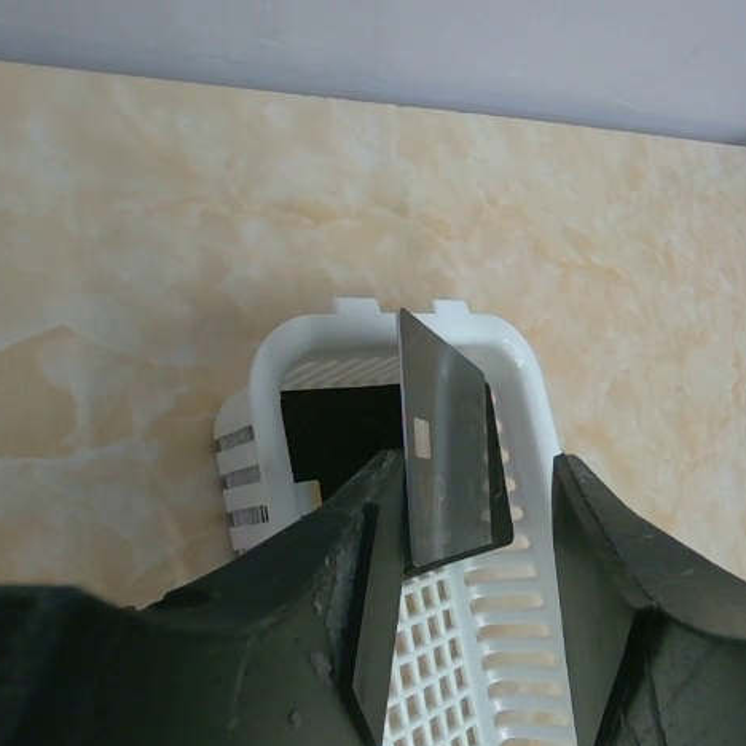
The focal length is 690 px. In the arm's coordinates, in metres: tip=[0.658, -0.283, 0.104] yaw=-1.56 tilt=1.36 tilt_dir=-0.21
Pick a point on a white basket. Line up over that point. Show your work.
White basket: pixel (480, 700)
Going straight down, the gripper lands at: (294, 520)
Gap right in the image ≈ 0.075 m
Gap up in the image ≈ -0.049 m
Image right, in the arm's axes = (cos(yaw), sin(yaw)) = (cos(-1.56), sin(-1.56)) = (0.011, -1.000)
Image up, in the arm's axes = (-sin(yaw), cos(yaw)) = (1.000, 0.011)
Move = gap right × image right + gap up × image up = 0.075 × (0.011, -1.000) + (-0.049) × (1.000, 0.011) = (-0.048, -0.076) m
New position = tip + move = (0.658, -0.283) + (-0.048, -0.076) = (0.610, -0.359) m
Distance to move = √((-0.048)² + (-0.076)²) = 0.090 m
Lined up to begin with (within 0.02 m)? 0.090 ≥ 0.02, so no
